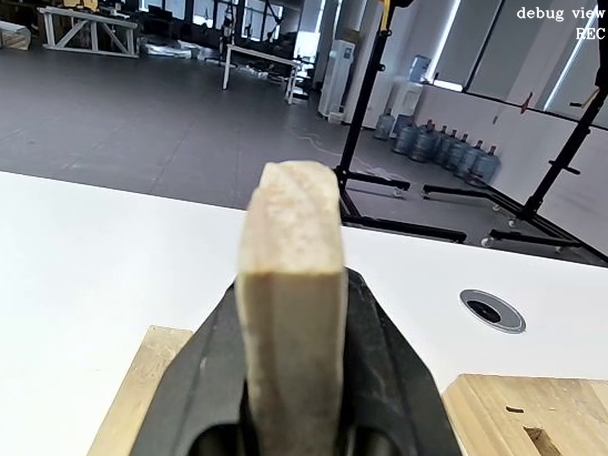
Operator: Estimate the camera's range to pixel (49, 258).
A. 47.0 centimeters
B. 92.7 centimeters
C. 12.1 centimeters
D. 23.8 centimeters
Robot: D. 23.8 centimeters
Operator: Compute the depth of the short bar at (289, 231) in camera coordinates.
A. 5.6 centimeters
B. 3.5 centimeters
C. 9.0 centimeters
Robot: A. 5.6 centimeters
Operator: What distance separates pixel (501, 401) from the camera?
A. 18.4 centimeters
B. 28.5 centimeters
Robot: A. 18.4 centimeters
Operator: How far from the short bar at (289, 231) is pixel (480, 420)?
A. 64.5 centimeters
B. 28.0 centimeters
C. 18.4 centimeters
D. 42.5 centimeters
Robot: C. 18.4 centimeters
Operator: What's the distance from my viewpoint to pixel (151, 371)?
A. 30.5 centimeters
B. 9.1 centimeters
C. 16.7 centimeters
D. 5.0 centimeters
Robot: C. 16.7 centimeters
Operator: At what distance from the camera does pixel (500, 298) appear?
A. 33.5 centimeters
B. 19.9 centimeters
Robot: A. 33.5 centimeters
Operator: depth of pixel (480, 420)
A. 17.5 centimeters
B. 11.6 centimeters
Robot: A. 17.5 centimeters
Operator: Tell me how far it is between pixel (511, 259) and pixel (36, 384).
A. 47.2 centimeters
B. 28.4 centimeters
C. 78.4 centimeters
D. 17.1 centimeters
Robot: A. 47.2 centimeters
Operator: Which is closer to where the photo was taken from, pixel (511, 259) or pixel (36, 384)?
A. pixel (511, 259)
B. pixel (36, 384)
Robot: B. pixel (36, 384)
